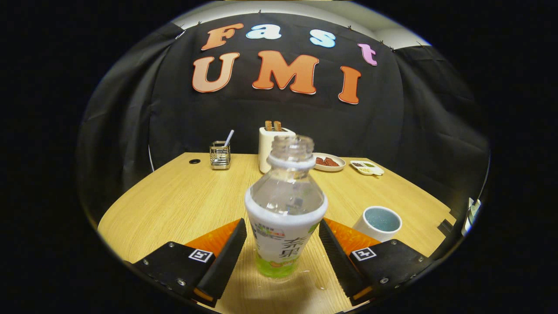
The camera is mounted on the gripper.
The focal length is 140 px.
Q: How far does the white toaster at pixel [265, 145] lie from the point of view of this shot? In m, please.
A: 0.429 m.
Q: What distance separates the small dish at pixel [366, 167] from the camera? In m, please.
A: 0.608 m.
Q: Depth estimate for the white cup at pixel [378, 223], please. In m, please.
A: 0.203 m.
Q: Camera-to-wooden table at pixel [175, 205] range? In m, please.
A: 0.253 m.
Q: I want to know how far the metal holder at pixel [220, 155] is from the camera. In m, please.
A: 0.460 m.
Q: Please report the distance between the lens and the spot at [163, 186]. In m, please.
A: 0.298 m.
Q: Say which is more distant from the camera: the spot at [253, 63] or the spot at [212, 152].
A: The spot at [253, 63].
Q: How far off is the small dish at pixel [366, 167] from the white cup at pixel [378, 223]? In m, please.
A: 0.474 m.
